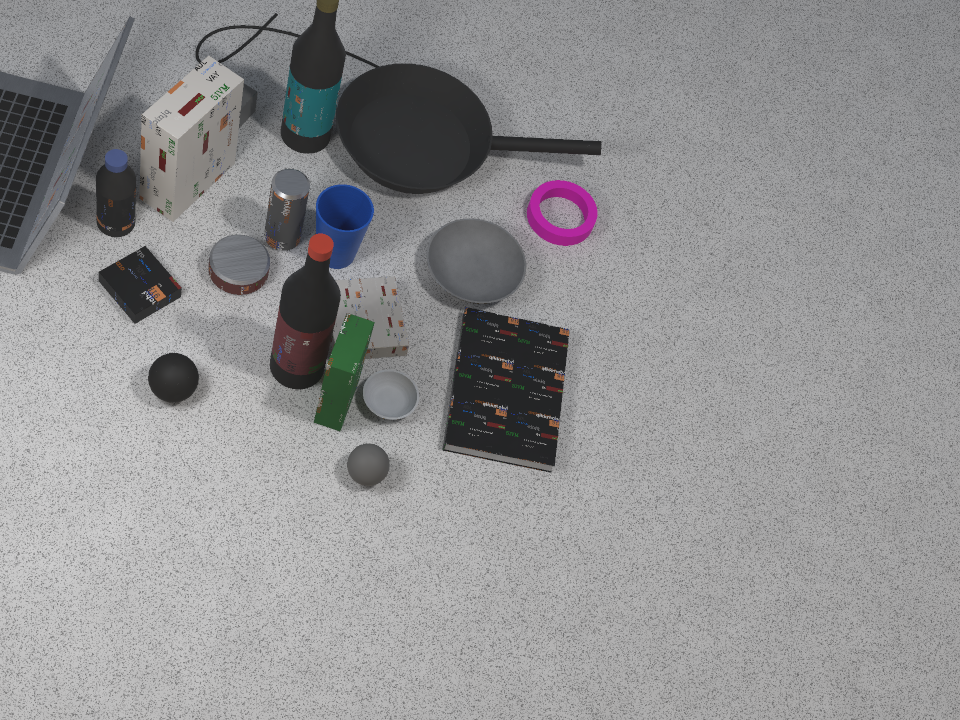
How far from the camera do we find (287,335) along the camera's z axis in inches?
82.19

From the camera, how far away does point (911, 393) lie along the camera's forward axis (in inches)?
94.39

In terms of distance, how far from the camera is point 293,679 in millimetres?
1987

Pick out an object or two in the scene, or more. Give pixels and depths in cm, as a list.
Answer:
- ball [368,464]: 209.7 cm
- book [507,390]: 223.5 cm

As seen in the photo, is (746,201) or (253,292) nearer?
(253,292)

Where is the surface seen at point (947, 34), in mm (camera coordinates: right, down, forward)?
(823, -573, 2808)

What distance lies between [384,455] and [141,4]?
0.87 m

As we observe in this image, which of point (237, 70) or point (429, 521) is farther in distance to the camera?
point (237, 70)

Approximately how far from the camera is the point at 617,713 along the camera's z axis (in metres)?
2.05

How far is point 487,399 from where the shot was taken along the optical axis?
2.22 m

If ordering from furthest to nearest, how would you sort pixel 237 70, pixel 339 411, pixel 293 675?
pixel 237 70 > pixel 339 411 > pixel 293 675

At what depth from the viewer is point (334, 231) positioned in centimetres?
220.9

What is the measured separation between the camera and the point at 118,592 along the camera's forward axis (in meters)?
2.00

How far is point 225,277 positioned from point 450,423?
1.229ft

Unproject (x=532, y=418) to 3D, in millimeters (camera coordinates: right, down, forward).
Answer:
(73, 81, 2220)

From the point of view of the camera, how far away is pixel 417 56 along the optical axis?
2541 mm

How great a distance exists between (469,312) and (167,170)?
18.39 inches

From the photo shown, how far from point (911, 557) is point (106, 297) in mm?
1185
